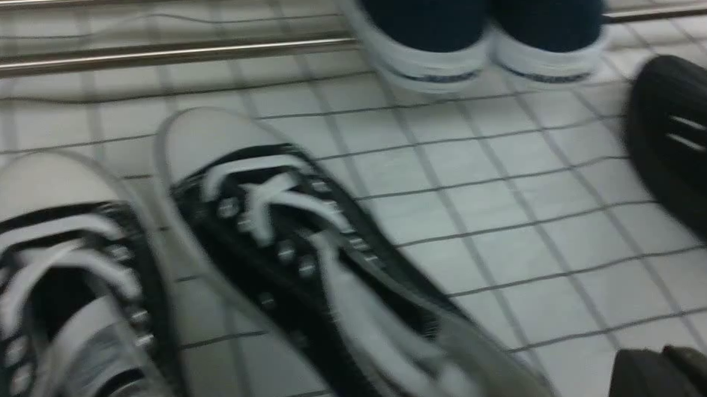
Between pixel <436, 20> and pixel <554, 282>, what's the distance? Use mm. 175 mm
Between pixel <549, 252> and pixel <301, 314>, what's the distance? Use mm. 174 mm
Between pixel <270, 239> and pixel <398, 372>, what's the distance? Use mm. 86 mm
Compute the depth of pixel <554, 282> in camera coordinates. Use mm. 368 mm
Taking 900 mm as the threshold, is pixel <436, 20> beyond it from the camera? nope
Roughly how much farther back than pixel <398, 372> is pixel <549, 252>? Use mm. 140 mm
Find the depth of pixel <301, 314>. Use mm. 275 mm
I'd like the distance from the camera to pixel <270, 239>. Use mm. 294 mm
